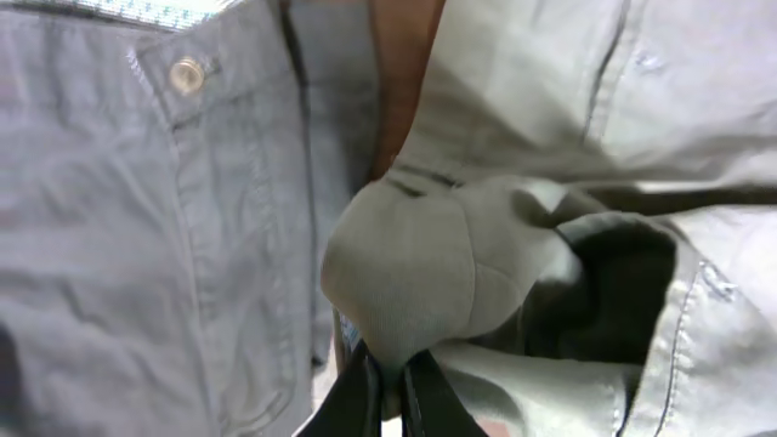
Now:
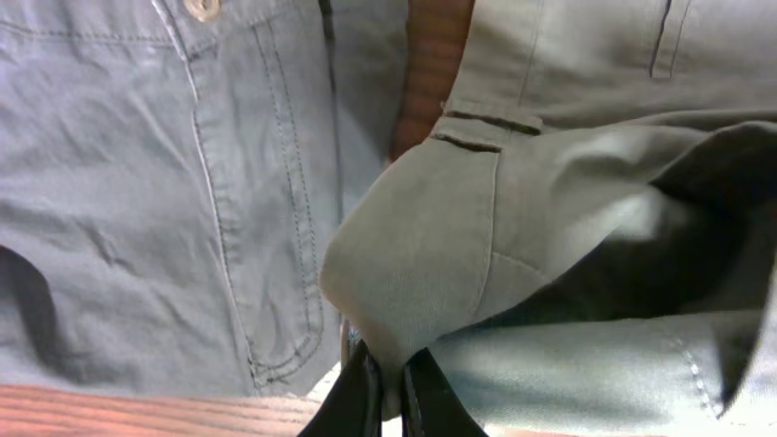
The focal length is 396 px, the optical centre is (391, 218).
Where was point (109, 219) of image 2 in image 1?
[85, 277]
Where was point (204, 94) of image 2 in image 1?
[186, 159]
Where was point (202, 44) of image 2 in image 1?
[185, 114]
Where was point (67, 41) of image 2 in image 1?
[55, 111]
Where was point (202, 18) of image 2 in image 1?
[187, 91]
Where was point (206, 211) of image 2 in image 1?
[183, 270]
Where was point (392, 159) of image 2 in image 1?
hidden
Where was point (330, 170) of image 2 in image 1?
[305, 230]
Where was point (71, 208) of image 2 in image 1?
[46, 266]
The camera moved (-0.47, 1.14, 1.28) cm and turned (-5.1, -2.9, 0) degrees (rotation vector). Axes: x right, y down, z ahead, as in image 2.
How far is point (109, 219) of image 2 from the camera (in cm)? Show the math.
Same point in image 1: (85, 277)
Lens distortion: small
Corrected for the turn = (85, 277) rotated by (5.1, 2.9, 0) degrees = (118, 240)
Parallax in y = 240 - 219 = 21 px
Pixels from centre = 240 - 218 = 22 px
Depth = (focal length · move down - pixels from centre · move ahead) / parallax = (396 · 1.14 - 22 · 1.28) / 21 = (451.44 - 28.16) / 21 = 423.28 / 21 = 20.2 cm
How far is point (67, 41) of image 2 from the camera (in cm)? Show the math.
Same point in image 1: (55, 111)
Lens distortion: small
Corrected for the turn = (55, 111) rotated by (5.1, 2.9, 0) degrees = (79, 77)
Parallax in y = 77 - 41 = 36 px
Pixels from centre = 77 - 218 = -141 px
Depth = (focal length · move down - pixels from centre · move ahead) / parallax = (396 · 1.14 - (-141) · 1.28) / 36 = (451.44 - (-180.48)) / 36 = 631.92 / 36 = 17.6 cm
